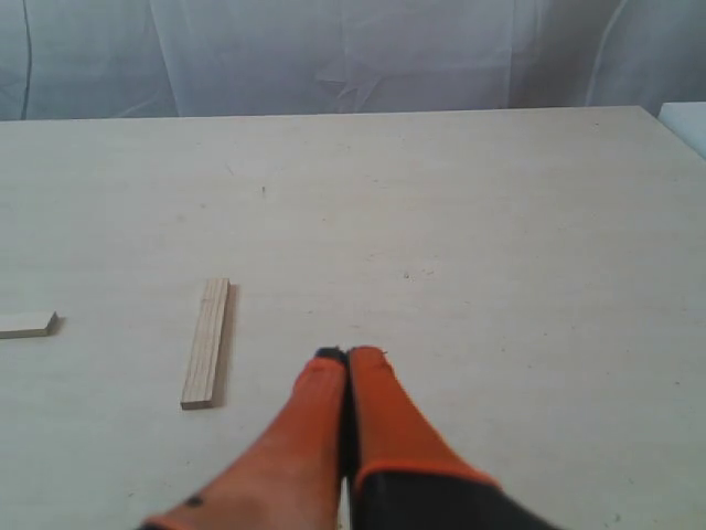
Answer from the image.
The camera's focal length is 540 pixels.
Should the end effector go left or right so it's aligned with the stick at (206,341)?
left
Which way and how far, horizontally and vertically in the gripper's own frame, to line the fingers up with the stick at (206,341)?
left 91 mm / down 112 mm
